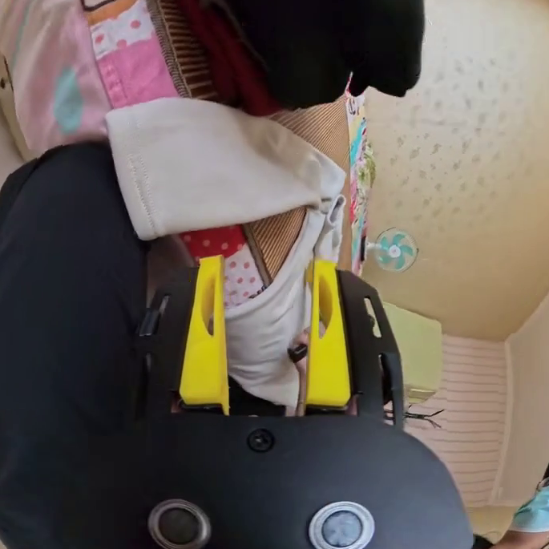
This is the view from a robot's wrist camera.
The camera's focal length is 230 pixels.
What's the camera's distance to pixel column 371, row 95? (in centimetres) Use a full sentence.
The estimated depth of pixel column 371, row 95 from the camera is 142.3 cm.

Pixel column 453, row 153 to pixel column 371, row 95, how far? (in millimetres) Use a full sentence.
In the real scene, pixel column 453, row 153 and pixel column 371, row 95 are separated by 881 mm, point to point.

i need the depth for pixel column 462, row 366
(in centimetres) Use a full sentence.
Along the camera's viewing axis, pixel column 462, row 366 is 263.2 cm out.

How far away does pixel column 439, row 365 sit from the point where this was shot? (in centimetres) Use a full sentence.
Relative to the camera, pixel column 439, row 365 sits at a depth of 247.3 cm.

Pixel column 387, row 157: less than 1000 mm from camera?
No

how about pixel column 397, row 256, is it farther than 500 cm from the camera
No

